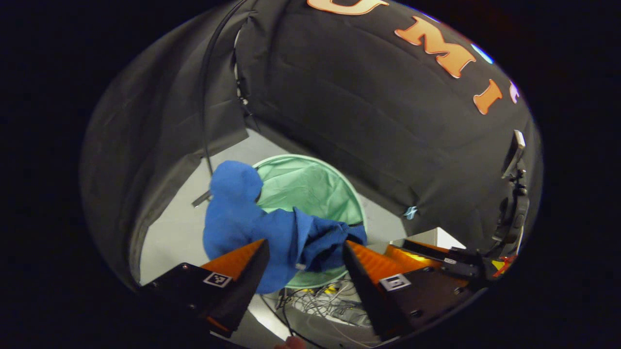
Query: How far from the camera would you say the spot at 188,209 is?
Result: ~57.6 centimeters
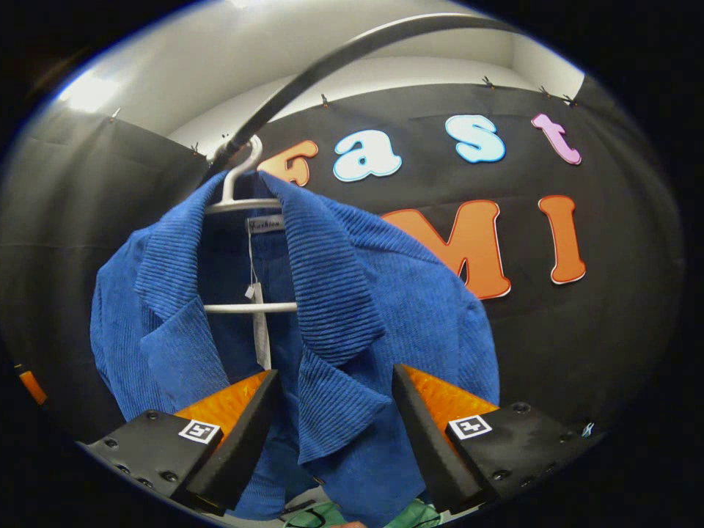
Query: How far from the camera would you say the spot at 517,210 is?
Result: ~60.8 centimeters
